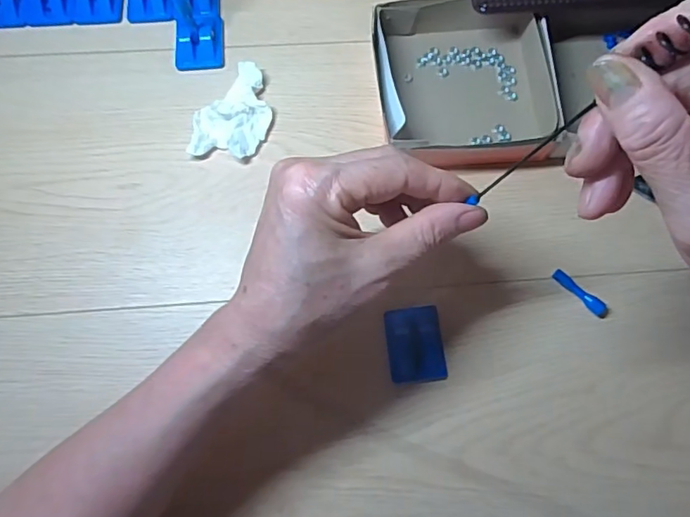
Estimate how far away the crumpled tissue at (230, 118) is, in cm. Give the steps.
Edges: (264, 74), (190, 158)
Physical span ~ 8.0 cm
Span in pixels = sqrt((264 - 190)**2 + (158 - 74)**2) = 112 px
Focal length ~ 540 px
Depth = focal length * physical span / span in pixels = 540 * 8.0 / 112 = 38.6 cm
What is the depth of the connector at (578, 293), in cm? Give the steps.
Edges: (554, 270), (607, 315)
Physical span ~ 4.6 cm
Span in pixels = sqrt((607 - 554)**2 + (315 - 270)**2) = 70 px
Depth = focal length * physical span / span in pixels = 540 * 4.6 / 70 = 35.5 cm
